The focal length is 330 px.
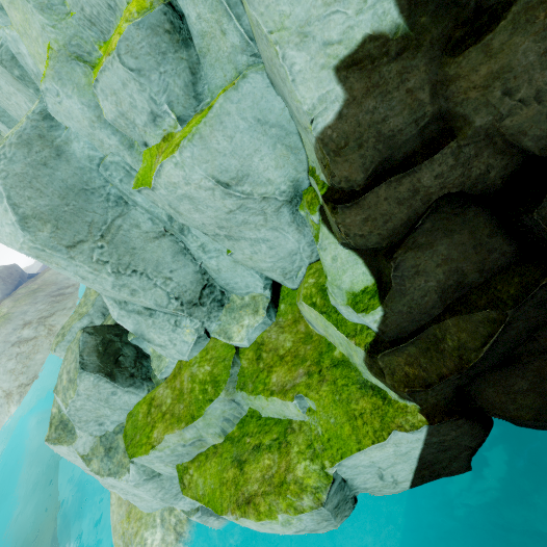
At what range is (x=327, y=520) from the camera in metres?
5.15

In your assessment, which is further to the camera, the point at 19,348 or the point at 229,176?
the point at 19,348

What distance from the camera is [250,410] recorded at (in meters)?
6.33

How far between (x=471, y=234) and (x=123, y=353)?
7600 millimetres

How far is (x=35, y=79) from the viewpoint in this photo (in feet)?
18.8

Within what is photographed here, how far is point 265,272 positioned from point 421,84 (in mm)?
4012

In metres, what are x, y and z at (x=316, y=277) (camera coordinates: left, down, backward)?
(-0.67, 0.05, -5.33)

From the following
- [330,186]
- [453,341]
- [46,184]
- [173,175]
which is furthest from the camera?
[46,184]

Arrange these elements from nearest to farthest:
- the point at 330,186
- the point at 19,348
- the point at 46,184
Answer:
the point at 330,186
the point at 46,184
the point at 19,348

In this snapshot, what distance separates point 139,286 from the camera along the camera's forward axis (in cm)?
602

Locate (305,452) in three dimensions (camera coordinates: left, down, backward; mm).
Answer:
(-456, 2674, -5101)

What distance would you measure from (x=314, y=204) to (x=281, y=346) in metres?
2.91

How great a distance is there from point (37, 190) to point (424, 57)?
17.8 ft

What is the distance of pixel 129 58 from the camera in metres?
3.63

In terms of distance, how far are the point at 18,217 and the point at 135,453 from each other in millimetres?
4975

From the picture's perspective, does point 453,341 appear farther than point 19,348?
No

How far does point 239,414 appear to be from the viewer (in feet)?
20.9

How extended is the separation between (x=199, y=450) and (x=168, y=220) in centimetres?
452

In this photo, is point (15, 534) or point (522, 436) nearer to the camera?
point (522, 436)

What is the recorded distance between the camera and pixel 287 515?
490cm

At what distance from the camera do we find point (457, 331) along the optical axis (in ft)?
12.5

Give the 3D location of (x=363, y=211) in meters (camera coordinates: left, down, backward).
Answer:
(-0.89, -0.63, -3.39)

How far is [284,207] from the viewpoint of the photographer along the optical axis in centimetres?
452
